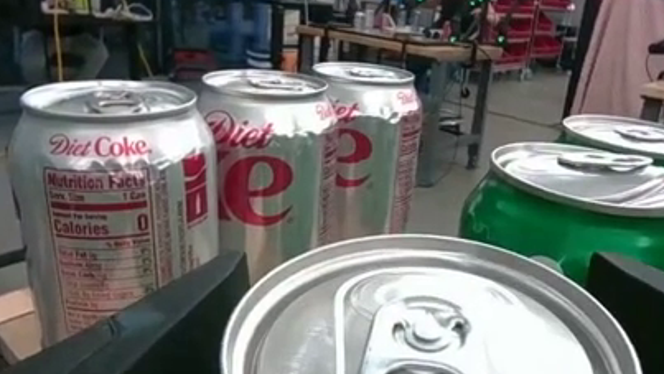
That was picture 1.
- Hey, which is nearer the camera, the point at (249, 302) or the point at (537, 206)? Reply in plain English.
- the point at (249, 302)
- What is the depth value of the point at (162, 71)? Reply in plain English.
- That's 4648mm.
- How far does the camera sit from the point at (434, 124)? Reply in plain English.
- Around 3148mm.
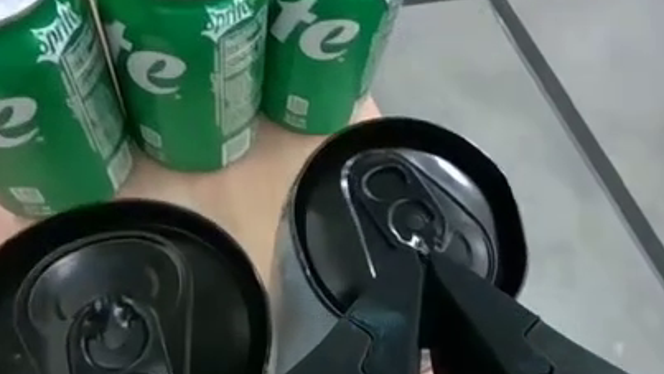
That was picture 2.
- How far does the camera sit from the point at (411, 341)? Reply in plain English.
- The point at (411, 341) sits about 68mm away.
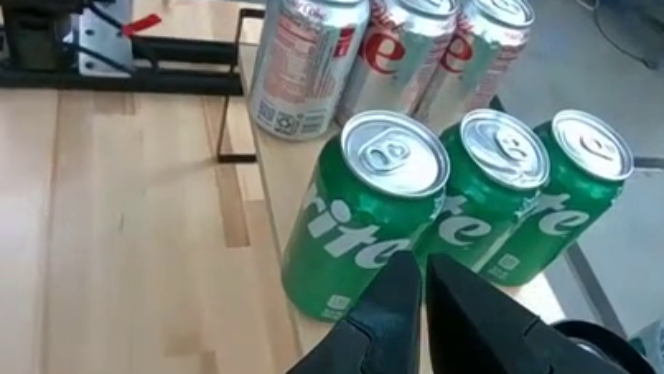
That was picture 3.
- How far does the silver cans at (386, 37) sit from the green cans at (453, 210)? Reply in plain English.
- Looks like 138mm.
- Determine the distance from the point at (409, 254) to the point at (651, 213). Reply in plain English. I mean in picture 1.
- Roughly 65mm in a straight line.
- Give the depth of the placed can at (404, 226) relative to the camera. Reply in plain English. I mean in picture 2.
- Approximately 113mm.
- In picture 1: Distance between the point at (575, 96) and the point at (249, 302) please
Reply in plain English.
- Just about 4614mm.
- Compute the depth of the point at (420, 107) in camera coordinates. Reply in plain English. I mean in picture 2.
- Close to 1558mm.
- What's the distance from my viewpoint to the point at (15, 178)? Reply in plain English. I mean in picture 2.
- Depth: 219mm.
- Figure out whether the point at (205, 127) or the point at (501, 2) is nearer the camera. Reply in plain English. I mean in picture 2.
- The point at (205, 127) sits closer.
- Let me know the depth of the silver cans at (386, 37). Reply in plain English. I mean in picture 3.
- The depth is 353mm.
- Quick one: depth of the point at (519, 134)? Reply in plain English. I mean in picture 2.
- Estimated at 1574mm.
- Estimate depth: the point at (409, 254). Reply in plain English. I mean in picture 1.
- Estimated at 103mm.
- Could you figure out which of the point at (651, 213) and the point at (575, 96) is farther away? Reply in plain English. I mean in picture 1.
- The point at (575, 96) is the more distant one.
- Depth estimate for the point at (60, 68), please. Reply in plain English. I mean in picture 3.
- That's 563mm.
